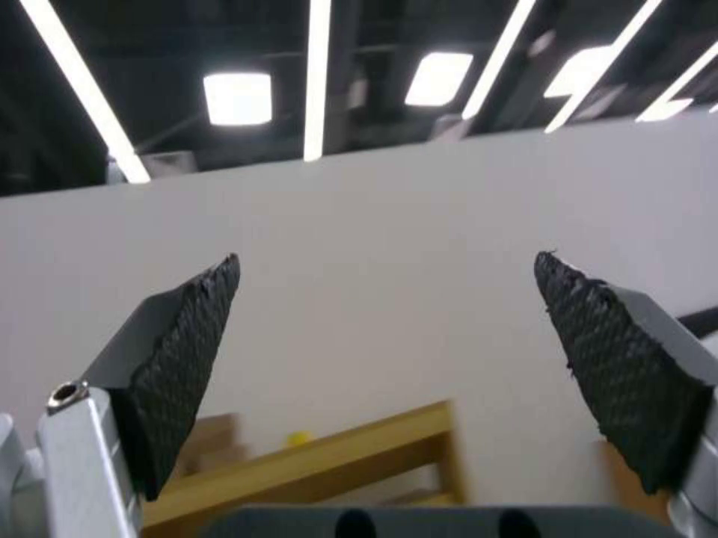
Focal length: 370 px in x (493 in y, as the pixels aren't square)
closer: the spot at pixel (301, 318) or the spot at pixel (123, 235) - the spot at pixel (123, 235)
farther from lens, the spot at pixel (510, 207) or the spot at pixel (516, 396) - the spot at pixel (510, 207)
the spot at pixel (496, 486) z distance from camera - 7.0 ft
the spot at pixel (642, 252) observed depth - 9.3 ft
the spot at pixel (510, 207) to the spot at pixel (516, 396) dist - 3.4 ft
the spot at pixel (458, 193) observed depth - 8.8 ft
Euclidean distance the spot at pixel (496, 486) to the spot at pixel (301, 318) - 4.6 ft
